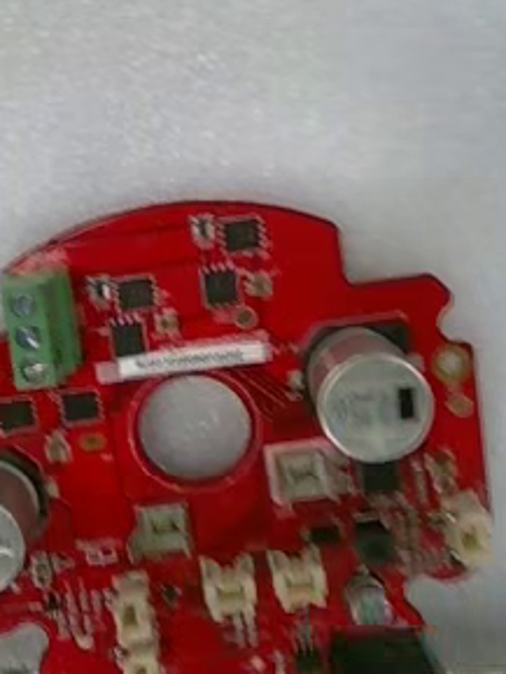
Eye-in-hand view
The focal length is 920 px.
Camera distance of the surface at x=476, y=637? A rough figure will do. about 18 centimetres
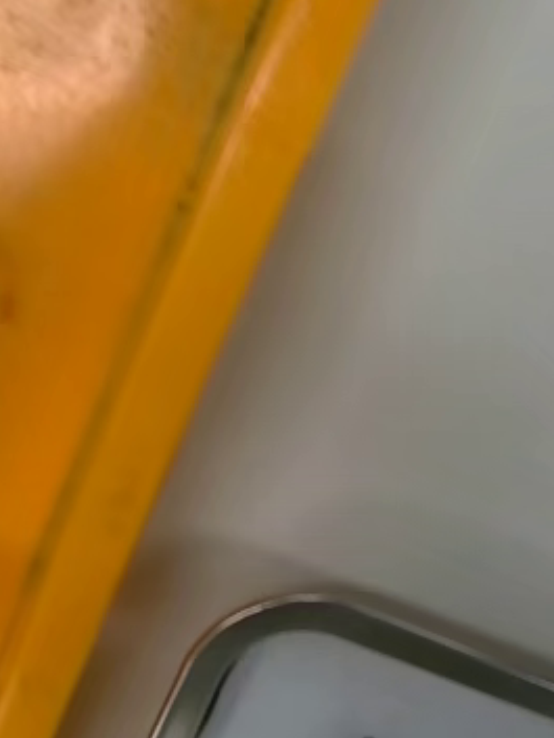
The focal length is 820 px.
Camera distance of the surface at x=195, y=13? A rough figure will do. about 23 centimetres
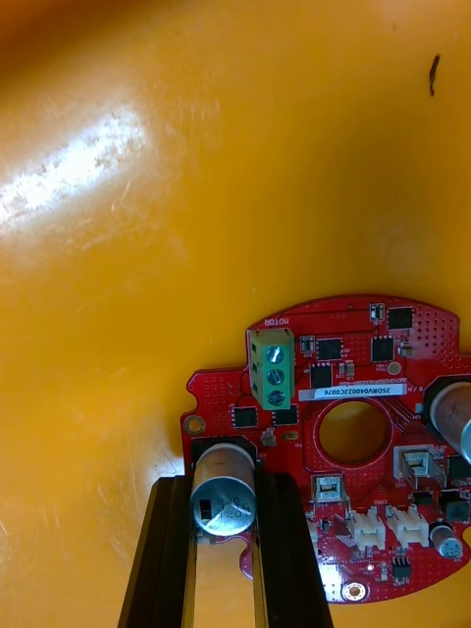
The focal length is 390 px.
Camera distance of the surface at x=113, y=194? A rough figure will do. about 9 centimetres
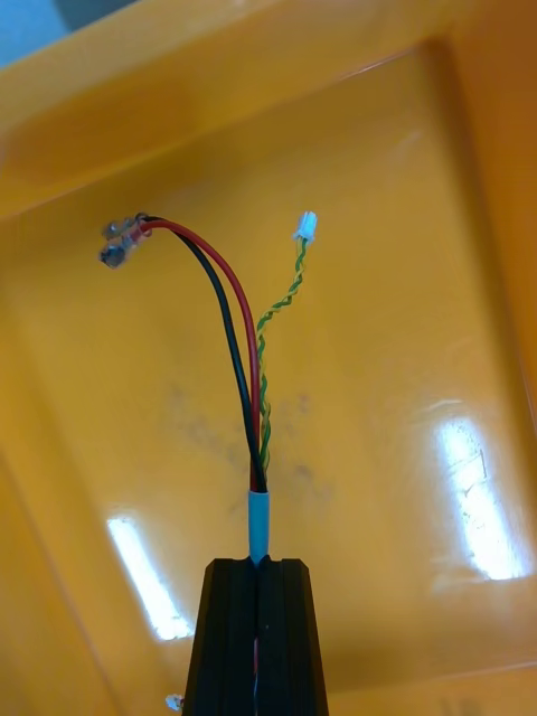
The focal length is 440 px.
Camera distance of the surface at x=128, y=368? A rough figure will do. about 22 centimetres
